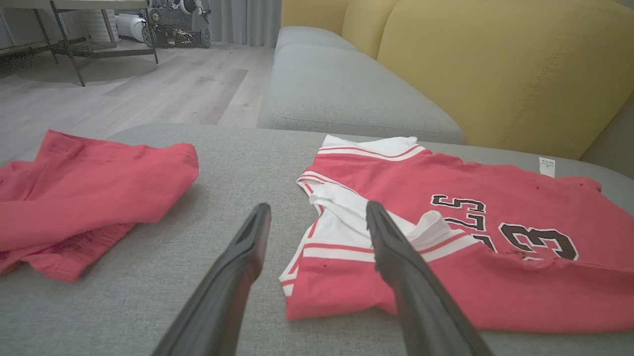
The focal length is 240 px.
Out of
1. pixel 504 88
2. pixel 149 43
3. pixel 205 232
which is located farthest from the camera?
pixel 149 43

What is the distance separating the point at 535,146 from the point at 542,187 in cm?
37.7

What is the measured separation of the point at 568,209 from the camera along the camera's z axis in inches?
11.85

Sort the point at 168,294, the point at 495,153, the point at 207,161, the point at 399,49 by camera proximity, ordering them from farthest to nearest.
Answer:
the point at 399,49 → the point at 495,153 → the point at 207,161 → the point at 168,294

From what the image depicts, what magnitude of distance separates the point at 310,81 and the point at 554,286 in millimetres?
693

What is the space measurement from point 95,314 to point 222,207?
4.86 inches

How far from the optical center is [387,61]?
1293mm

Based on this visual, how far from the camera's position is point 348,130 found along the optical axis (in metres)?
0.59

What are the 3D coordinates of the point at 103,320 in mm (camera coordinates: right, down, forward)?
(-144, 89, 155)

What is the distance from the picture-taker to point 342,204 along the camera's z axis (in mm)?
232

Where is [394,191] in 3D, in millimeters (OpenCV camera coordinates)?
(91, 2, 287)

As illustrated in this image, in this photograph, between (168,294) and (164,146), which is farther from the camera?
(164,146)

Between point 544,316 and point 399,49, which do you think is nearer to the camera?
point 544,316

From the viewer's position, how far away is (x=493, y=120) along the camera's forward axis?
2.027 feet

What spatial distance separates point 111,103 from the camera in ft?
4.16

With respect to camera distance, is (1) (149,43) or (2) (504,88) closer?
(2) (504,88)

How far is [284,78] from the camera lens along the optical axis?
2.493 feet

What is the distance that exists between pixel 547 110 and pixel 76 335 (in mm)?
845

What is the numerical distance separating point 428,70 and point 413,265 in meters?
1.04

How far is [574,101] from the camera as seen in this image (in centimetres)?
52.5

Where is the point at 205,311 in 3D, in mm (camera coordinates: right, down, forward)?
(-28, 31, 60)

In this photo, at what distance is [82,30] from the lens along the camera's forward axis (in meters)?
2.26

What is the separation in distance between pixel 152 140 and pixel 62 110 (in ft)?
4.42
